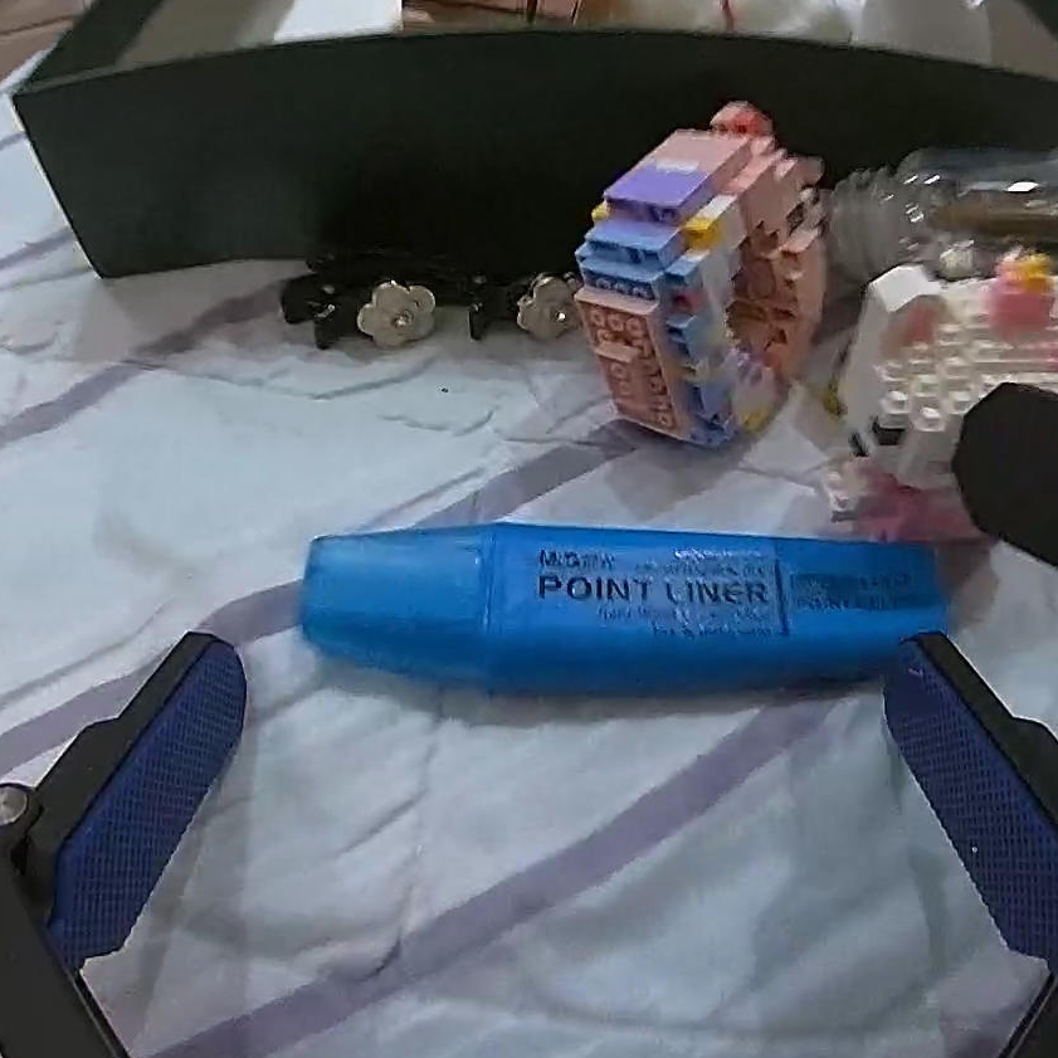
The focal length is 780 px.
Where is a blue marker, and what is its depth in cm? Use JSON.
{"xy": [482, 606], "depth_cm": 10.8}
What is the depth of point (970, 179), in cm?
13.3
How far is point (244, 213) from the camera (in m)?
0.156
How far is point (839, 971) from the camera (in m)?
0.086
